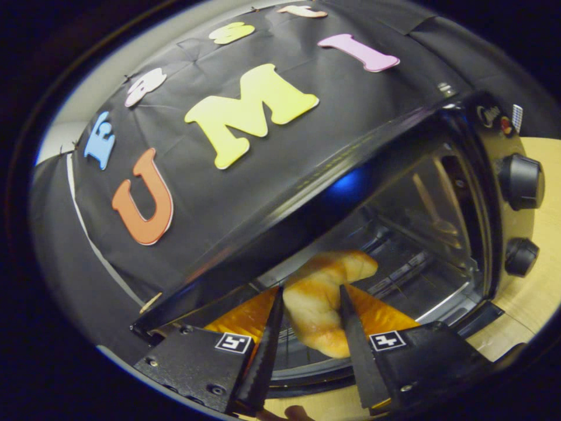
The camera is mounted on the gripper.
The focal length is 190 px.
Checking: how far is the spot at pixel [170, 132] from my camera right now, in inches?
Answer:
It's 18.7in away.
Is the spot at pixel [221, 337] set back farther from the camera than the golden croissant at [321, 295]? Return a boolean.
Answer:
false
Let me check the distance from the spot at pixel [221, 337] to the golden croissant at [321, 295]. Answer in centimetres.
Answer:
Roughly 7.7cm in a straight line.
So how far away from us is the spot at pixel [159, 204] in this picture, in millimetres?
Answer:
Maybe 510mm.
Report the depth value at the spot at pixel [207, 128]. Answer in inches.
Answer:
The camera is 18.4in from the spot at pixel [207, 128].
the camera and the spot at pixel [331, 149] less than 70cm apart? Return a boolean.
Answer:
true
